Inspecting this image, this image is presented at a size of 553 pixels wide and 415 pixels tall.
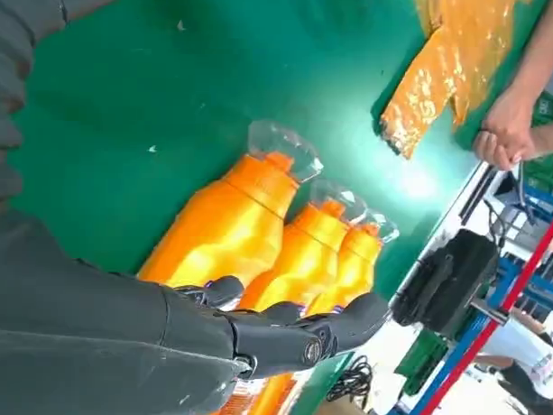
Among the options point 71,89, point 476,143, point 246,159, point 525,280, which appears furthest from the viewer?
point 525,280

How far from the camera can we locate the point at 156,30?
0.721 ft

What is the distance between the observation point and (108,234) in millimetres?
259

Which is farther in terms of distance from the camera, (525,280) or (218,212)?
(525,280)

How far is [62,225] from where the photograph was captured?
235 millimetres

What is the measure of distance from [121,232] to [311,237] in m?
0.169

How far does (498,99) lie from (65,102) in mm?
670

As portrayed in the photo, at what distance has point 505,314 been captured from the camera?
76.99 inches

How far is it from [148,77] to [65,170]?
2.80 inches

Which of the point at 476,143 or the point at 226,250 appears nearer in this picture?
the point at 226,250

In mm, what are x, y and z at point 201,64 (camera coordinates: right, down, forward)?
(-47, -91, 249)

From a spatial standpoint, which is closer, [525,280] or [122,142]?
[122,142]

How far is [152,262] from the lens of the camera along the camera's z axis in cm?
27.6

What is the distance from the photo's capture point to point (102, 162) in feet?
0.768

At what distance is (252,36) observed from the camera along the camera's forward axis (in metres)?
0.265

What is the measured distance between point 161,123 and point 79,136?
4.9cm

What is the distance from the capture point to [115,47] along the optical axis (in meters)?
0.209

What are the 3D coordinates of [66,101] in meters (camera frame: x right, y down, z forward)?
(-0.109, -0.055, 0.205)

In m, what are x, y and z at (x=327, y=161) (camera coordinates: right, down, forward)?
(0.053, -0.047, 0.398)

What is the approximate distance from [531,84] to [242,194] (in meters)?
0.591

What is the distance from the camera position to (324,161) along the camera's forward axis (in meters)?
0.394

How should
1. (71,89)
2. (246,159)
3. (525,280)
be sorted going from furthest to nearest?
(525,280), (246,159), (71,89)

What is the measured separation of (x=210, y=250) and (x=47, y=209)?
9.9cm
